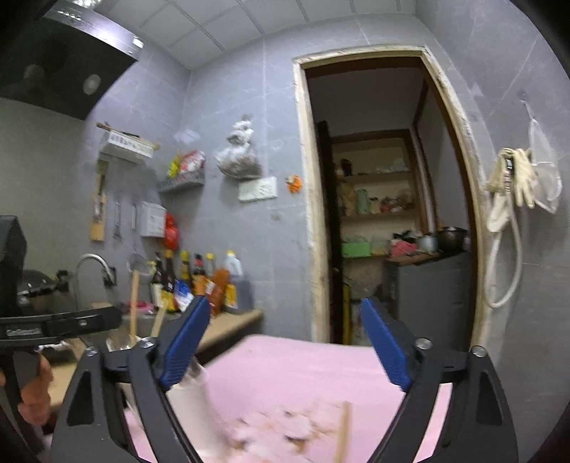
- Euclidean distance pixel 240,191 to pixel 398,92 (inches): 62.4
- pixel 142,102 observed depth (inches): 32.9
- farther from lens, pixel 158,364 or pixel 361,382: pixel 361,382
